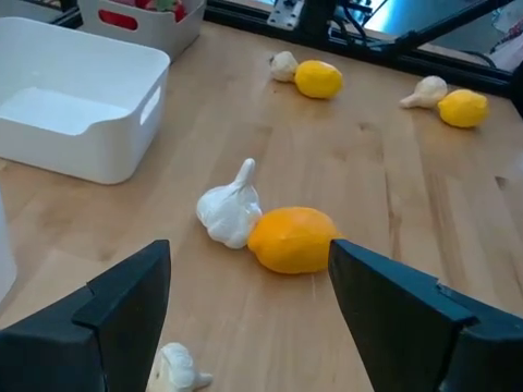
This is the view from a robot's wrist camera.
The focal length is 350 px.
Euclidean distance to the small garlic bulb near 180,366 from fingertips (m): 0.131
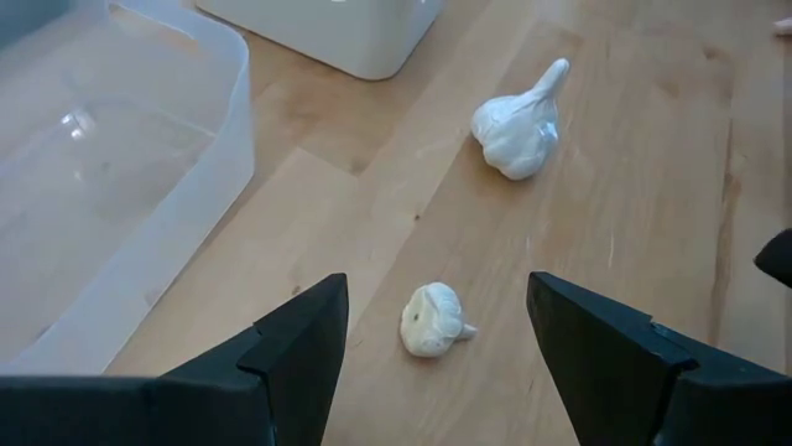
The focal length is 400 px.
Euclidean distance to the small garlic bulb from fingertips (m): 0.087
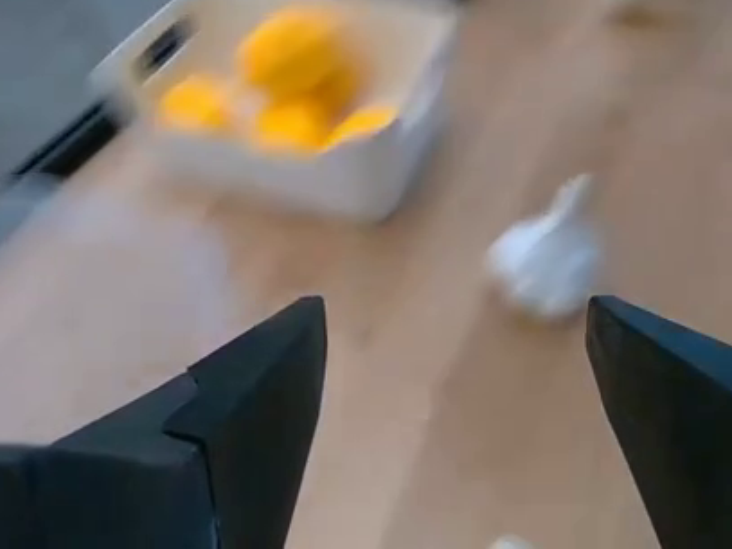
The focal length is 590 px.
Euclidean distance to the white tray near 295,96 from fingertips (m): 0.290
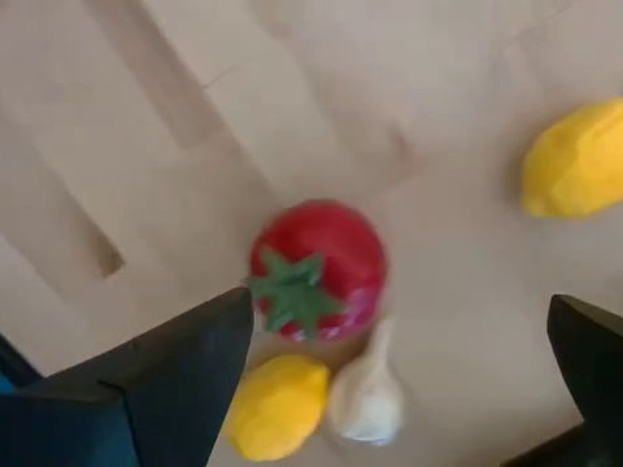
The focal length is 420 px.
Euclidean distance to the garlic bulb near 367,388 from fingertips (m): 0.136
